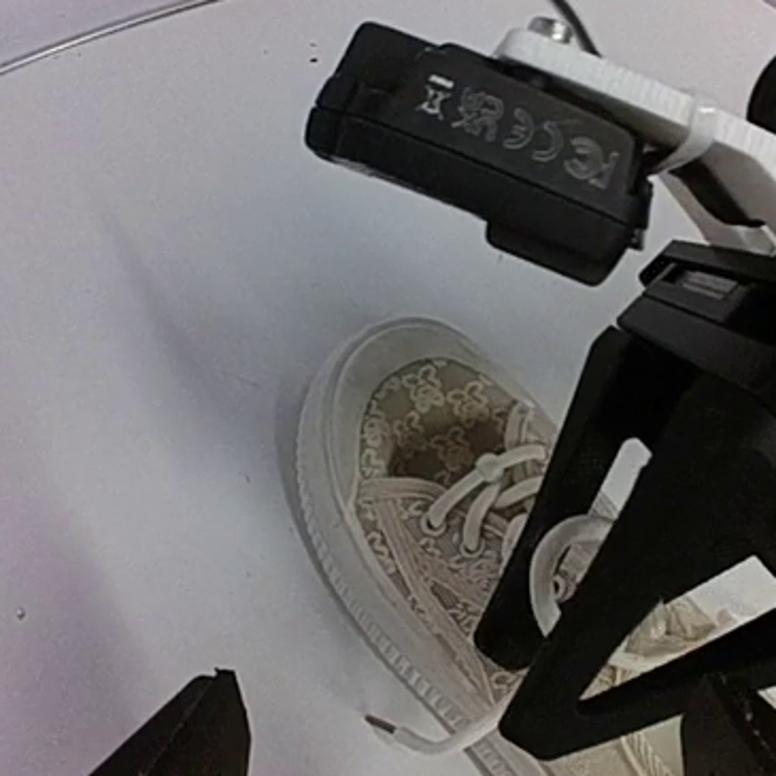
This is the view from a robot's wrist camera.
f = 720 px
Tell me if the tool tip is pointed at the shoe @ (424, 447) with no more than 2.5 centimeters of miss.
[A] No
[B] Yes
[A]
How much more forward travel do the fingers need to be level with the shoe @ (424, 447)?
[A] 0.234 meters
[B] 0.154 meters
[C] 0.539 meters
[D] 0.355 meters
[B]
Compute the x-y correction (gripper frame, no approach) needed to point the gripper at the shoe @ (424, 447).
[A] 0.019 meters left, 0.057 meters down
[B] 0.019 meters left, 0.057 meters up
[A]
